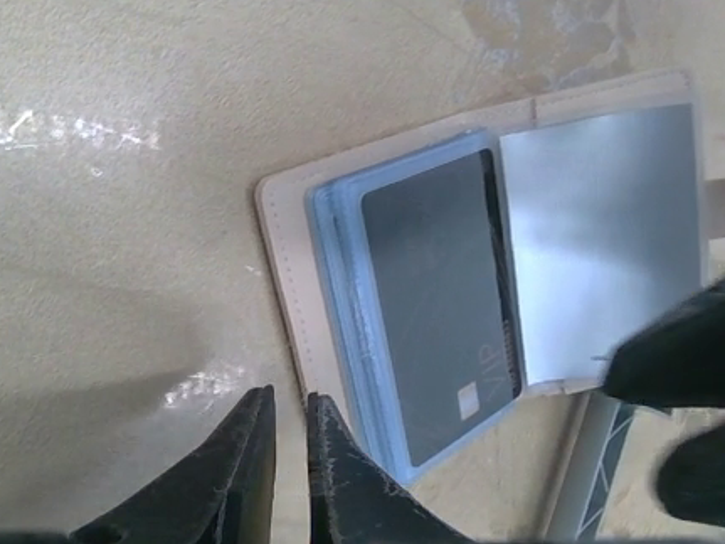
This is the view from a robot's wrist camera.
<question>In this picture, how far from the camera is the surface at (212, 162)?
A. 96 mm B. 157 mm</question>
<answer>B</answer>
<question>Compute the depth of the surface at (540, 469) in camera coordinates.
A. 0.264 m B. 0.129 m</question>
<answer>A</answer>
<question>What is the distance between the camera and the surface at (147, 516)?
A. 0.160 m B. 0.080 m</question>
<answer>B</answer>
